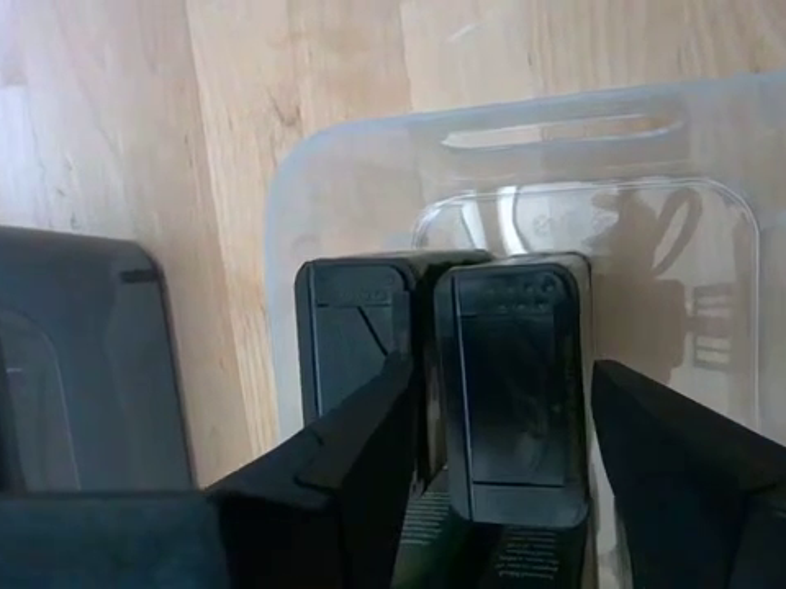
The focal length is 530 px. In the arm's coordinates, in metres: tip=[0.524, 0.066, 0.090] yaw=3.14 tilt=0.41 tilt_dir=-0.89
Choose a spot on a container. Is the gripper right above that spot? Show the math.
Container: pixel (740, 188)
Going straight down, the gripper lands at: (502, 391)
Error right in the image ≈ 0.063 m
Error up in the image ≈ 0.052 m
Image right, in the arm's axes = (cos(yaw), sin(yaw)) = (cos(3.14), sin(3.14)) = (-1.000, 0.002)
Image up, in the arm's axes = (-sin(yaw), cos(yaw)) = (-0.002, -1.000)
Move = error right × image right + error up × image up = 0.063 × (-1.000, 0.002) + 0.052 × (-0.002, -1.000) = (-0.063, -0.052) m
Goal = tip + move = (0.524, 0.066) + (-0.063, -0.052) = (0.461, 0.014) m
Distance to move = √((-0.063)² + (-0.052)²) = 0.082 m
Lined up (within 0.02 m)? 0.082 ≥ 0.02, so no
